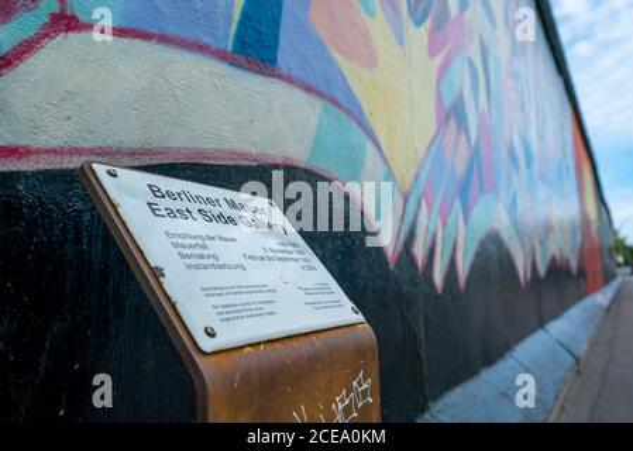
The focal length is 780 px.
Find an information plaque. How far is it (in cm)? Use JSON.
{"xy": [226, 260], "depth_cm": 82.3}
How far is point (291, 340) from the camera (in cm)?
81.3
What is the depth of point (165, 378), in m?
0.983
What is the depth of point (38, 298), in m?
0.879
